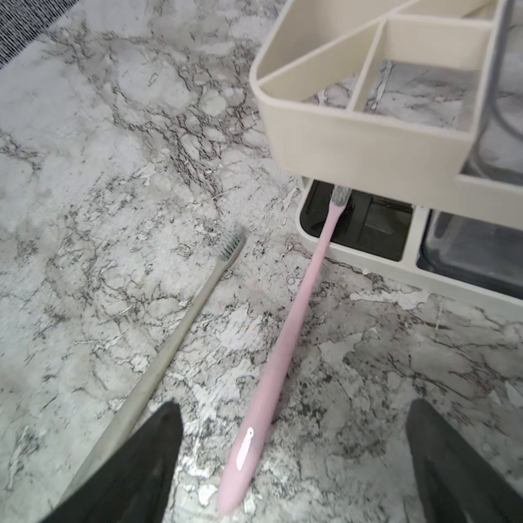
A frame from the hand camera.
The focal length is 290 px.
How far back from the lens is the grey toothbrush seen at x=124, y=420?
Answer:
17.2 cm
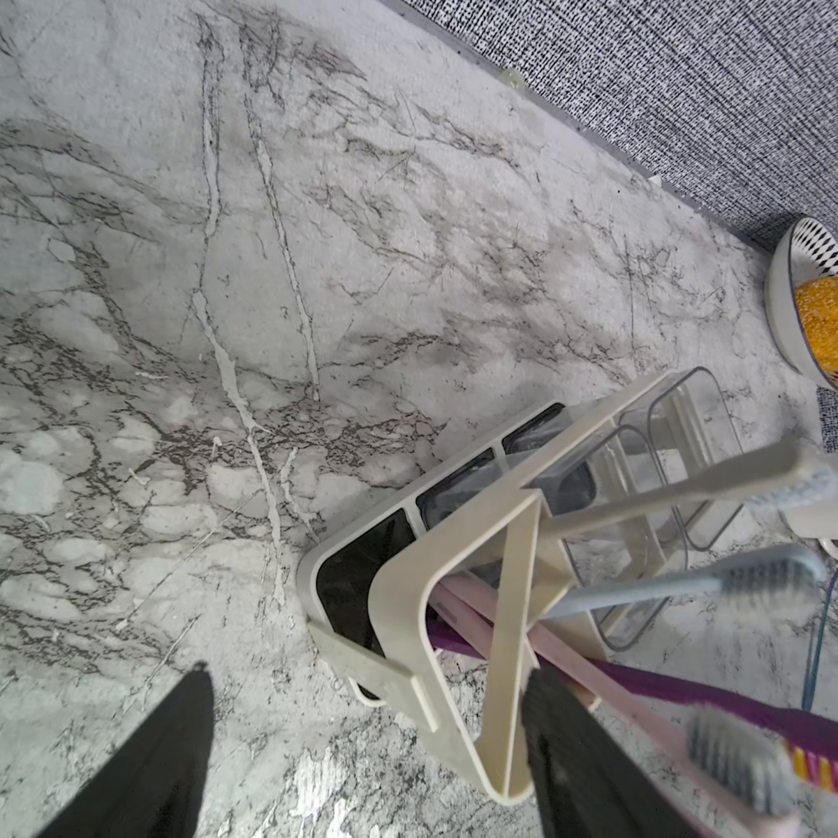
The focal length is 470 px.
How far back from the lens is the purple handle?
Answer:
14.0 cm
